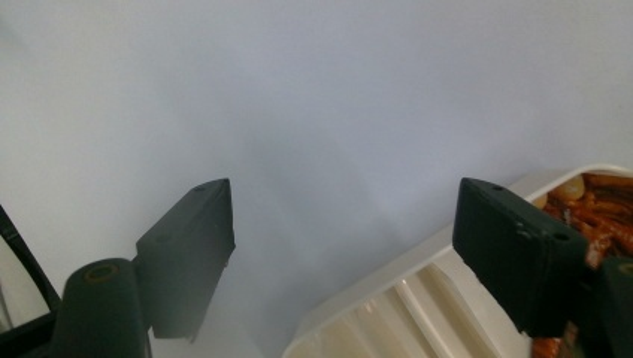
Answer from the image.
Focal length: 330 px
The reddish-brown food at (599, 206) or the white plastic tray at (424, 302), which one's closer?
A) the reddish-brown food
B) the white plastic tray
A) the reddish-brown food
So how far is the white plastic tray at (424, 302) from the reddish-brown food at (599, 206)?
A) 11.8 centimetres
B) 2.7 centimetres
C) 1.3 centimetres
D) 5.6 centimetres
A) 11.8 centimetres
